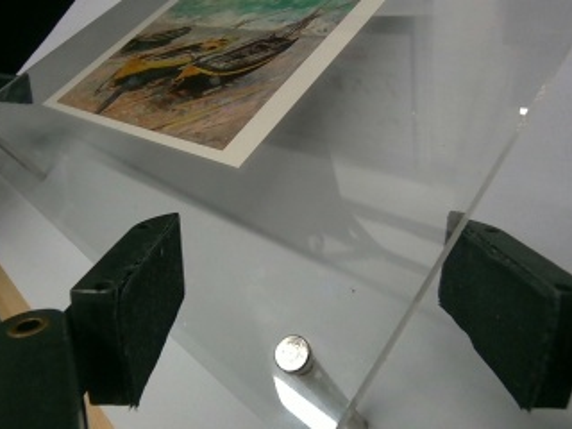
the standoff at (292, 353) camera depth:
8.0 cm
sensor-to-surface at (243, 88) distance:
16.1 cm
deeper of the surface at (426, 193) and the surface at (156, 83):
The surface at (156, 83)
the surface at (59, 331) distance to camera:
6.0 cm
the surface at (519, 43) depth estimate:
16.1 cm
the surface at (358, 245) observed depth:
15.7 cm
the surface at (417, 192) distance from viewpoint:
15.5 cm
real distance the standoff at (292, 353) to the surface at (417, 192):
9.8 cm
